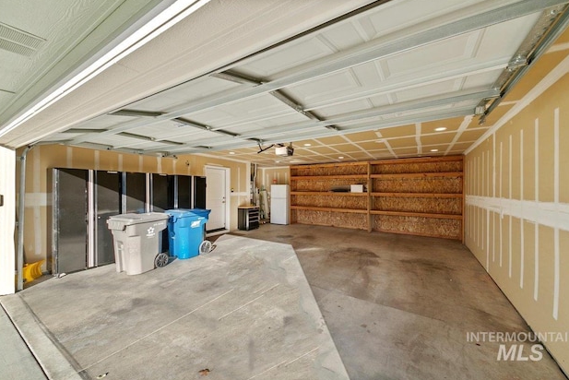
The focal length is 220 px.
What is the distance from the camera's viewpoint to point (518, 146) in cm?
250

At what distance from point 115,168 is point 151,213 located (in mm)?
1436

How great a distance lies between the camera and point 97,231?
12.4 feet

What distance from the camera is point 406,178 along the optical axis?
6.71 metres

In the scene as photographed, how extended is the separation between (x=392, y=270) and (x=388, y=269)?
0.20 ft

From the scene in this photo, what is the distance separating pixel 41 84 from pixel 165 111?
3.10 feet

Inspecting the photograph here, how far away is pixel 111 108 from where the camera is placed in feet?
5.30

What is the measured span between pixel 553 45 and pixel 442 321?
2.51 meters

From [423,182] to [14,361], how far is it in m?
8.15

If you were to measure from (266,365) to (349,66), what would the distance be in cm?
227

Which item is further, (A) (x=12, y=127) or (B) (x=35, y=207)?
(B) (x=35, y=207)

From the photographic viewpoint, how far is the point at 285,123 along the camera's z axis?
113 inches

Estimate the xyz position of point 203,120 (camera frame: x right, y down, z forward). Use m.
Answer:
(-1.03, -0.88, 2.74)

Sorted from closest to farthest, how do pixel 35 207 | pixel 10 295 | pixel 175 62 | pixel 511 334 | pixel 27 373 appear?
pixel 175 62 → pixel 27 373 → pixel 511 334 → pixel 10 295 → pixel 35 207

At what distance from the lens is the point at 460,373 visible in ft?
5.34

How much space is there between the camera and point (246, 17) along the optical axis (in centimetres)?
75

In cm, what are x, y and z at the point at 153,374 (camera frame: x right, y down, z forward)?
(-98, 138, 161)

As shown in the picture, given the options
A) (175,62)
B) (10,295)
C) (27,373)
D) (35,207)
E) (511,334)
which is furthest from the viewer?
(35,207)

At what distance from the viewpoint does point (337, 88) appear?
191 cm

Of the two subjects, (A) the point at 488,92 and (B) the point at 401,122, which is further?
(B) the point at 401,122

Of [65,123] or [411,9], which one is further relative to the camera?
[65,123]

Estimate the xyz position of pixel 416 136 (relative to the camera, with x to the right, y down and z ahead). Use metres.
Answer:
(2.40, -0.98, 3.92)

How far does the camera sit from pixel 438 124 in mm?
3243
